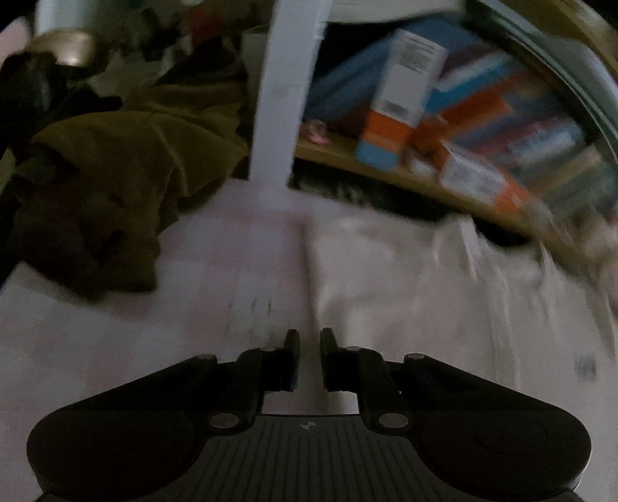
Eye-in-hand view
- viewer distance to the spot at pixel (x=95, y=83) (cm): 24
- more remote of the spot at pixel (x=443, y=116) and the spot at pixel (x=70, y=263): spot at pixel (x=443, y=116)
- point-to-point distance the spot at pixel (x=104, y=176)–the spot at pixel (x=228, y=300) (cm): 10
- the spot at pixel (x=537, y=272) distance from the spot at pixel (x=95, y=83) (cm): 61
